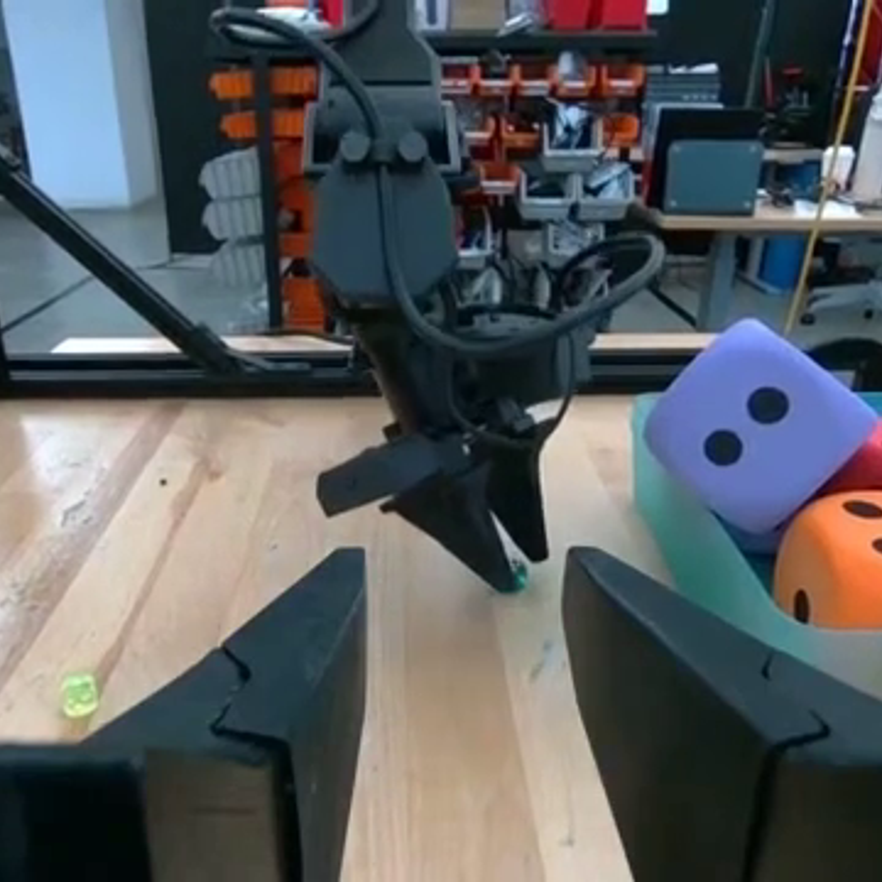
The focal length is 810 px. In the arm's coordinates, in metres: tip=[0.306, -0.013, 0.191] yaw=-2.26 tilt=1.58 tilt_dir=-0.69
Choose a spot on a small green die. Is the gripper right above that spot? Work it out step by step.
Small green die: pixel (513, 579)
Going straight down, the gripper lands: below the image
Error right in the image ≈ 0.056 m
Error up in the image ≈ 0.275 m
Image right, in the arm's axes = (cos(yaw), sin(yaw)) = (cos(-2.26), sin(-2.26)) = (-0.636, -0.772)
Image up, in the arm's axes = (-sin(yaw), cos(yaw)) = (0.772, -0.636)
Move = error right * image right + error up * image up = 0.056 * (-0.636, -0.772) + 0.275 * (0.772, -0.636) = (0.177, -0.218) m
Goal = tip + move = (0.306, -0.013) + (0.177, -0.218) = (0.483, -0.231) m
Length of the move = sqrt(0.177^2 + (-0.218)^2) = 0.281 m
Lined up (within 0.02 m)? 0.281 >= 0.02, so no
